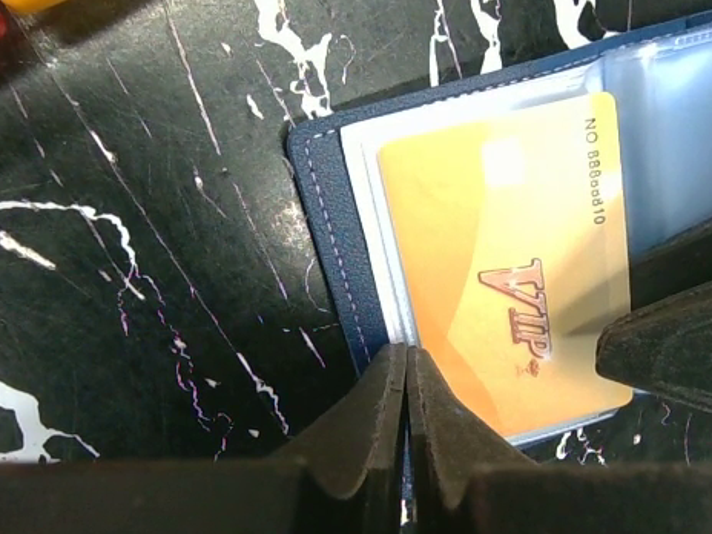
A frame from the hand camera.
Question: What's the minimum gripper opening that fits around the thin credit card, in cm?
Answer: 5.4

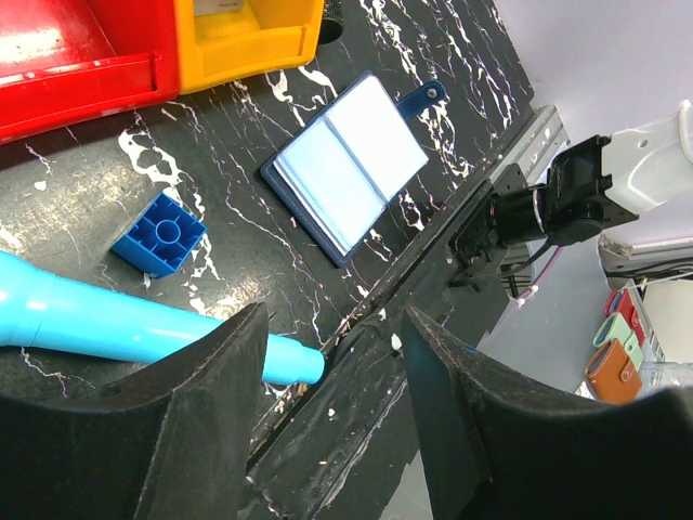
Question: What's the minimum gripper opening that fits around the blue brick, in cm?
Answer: 3.1

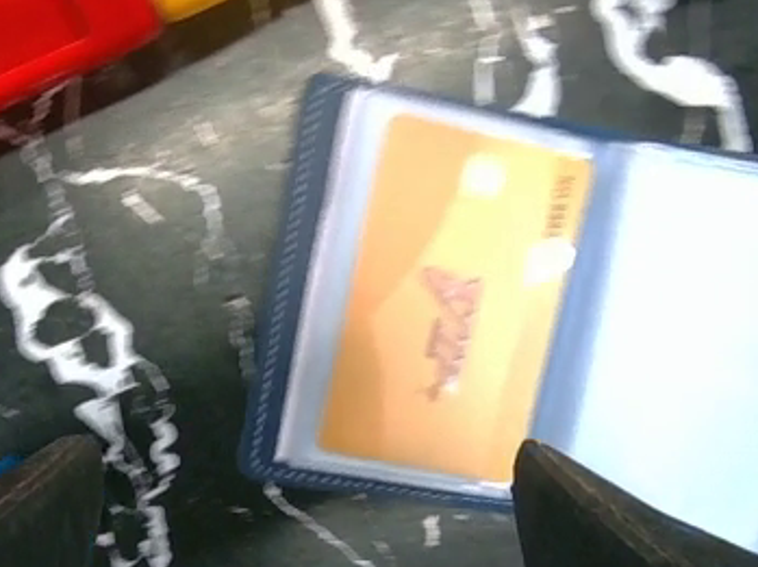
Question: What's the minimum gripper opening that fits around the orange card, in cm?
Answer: 5.3

